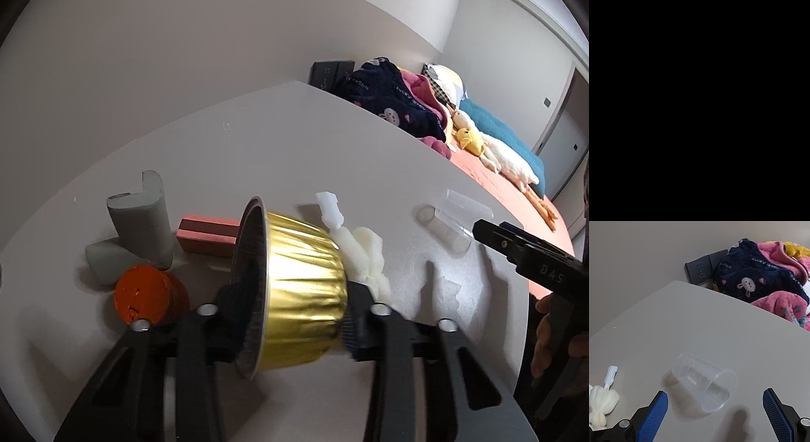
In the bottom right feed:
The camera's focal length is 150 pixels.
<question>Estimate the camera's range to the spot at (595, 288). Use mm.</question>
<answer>Estimated at 309 millimetres.</answer>
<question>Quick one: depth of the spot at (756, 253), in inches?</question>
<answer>15 inches from the camera.</answer>
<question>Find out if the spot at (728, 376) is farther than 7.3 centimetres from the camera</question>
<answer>yep</answer>
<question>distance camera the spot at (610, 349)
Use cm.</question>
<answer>Looks like 26 centimetres.</answer>
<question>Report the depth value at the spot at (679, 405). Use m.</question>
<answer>Depth: 0.14 metres.</answer>
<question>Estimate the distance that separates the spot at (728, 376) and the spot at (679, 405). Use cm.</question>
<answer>Close to 6 centimetres.</answer>
